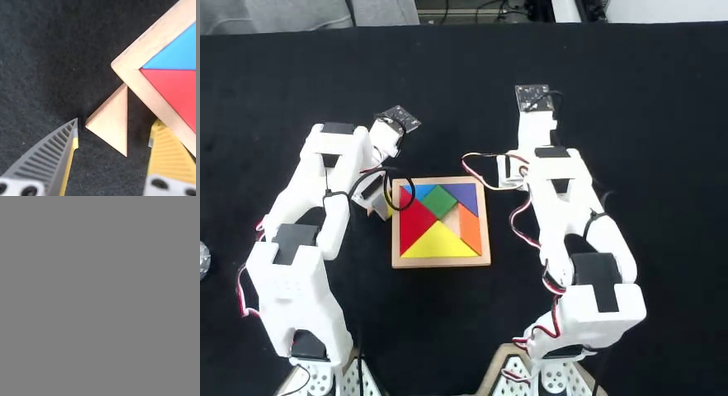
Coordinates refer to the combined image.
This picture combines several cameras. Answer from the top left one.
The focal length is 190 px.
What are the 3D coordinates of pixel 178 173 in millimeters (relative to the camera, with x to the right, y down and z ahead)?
(34, 32, 81)

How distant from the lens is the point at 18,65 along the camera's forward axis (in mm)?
97

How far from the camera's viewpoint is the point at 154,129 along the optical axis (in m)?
0.11

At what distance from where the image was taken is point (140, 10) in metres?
0.09

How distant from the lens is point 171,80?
0.10 m

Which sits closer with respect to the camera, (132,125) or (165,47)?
(165,47)

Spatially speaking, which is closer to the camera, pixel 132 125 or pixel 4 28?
pixel 4 28

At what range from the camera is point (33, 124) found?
0.11 meters

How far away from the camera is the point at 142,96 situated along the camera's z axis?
0.10m

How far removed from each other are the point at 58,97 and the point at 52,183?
47 millimetres

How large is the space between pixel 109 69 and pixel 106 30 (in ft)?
0.07

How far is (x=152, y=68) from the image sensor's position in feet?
0.31

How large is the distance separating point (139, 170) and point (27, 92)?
0.297 ft

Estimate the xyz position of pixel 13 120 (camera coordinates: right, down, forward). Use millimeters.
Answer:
(-52, 14, 112)

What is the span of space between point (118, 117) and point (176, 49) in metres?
0.05

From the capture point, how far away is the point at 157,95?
101 mm
